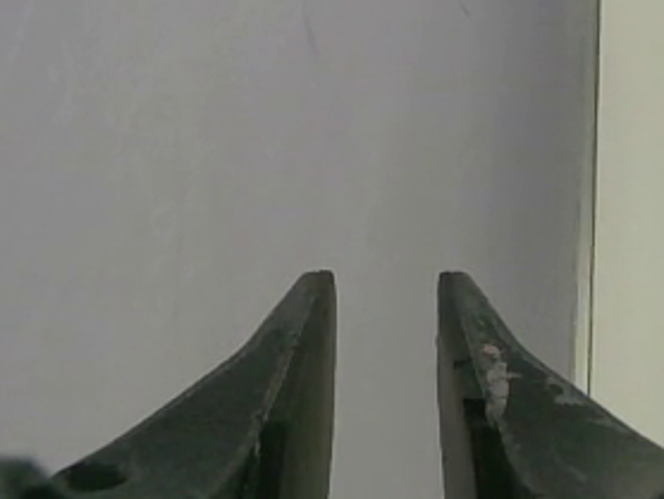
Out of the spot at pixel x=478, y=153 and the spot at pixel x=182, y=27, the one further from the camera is the spot at pixel x=478, y=153.
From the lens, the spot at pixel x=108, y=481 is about 74 mm away.
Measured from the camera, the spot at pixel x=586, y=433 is 84 mm away.
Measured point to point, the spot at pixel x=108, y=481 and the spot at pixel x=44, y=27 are 341 mm apart.
